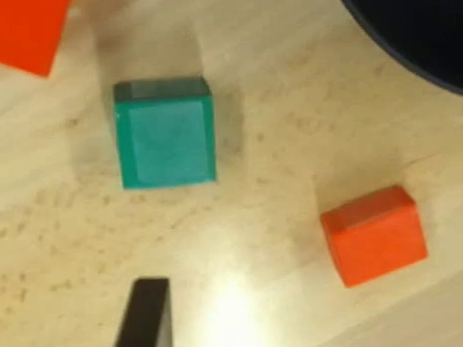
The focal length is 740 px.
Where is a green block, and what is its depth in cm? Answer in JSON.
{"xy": [161, 106], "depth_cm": 24.9}
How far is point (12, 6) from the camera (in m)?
0.21
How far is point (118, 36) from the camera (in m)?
0.26
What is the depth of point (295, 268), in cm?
32.2
